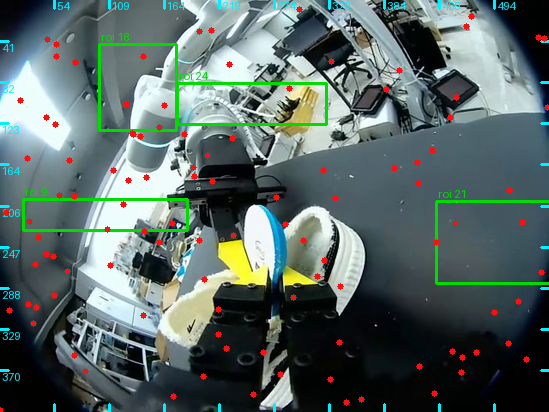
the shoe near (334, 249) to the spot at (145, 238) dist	4.68 metres
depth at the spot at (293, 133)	2.16 metres
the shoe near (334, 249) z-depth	0.11 metres
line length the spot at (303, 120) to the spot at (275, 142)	0.62 metres
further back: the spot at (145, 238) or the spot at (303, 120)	the spot at (145, 238)
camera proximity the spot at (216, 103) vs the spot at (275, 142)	the spot at (216, 103)
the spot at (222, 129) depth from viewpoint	0.23 metres
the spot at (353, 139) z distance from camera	1.35 metres
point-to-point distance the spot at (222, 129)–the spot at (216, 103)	0.07 metres
